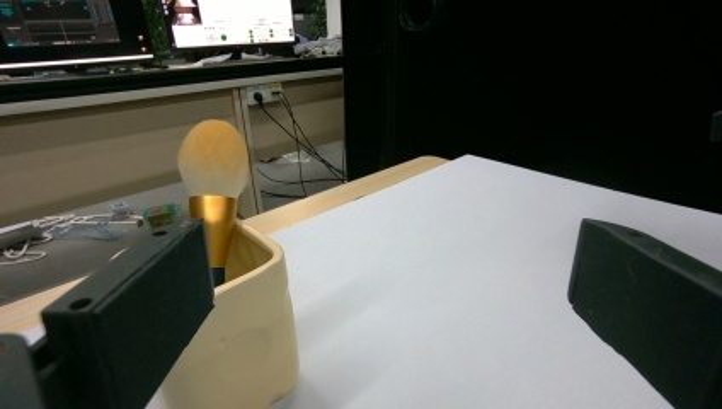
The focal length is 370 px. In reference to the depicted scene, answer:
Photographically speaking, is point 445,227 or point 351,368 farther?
point 445,227

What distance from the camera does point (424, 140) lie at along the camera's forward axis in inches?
59.60

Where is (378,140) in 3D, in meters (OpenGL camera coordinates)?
(0.076, 0.267, -1.543)

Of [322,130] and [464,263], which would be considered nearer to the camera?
[464,263]

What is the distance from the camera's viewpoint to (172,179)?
1.487 m

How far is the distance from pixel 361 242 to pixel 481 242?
141 mm

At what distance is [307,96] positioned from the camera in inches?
67.91

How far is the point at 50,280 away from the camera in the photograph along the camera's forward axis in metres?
1.254

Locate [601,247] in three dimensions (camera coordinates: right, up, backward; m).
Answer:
(0.055, -0.010, -0.083)

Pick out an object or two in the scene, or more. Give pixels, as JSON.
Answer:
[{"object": "cup", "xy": [246, 339]}]

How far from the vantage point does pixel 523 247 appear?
0.383 meters

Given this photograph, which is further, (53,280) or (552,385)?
(53,280)

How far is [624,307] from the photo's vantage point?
3.03 inches

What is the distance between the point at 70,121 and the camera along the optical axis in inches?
48.02

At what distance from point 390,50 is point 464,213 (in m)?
1.061

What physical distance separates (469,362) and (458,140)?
121.2cm

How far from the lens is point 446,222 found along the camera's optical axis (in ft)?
1.519

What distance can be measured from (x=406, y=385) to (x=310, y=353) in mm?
87
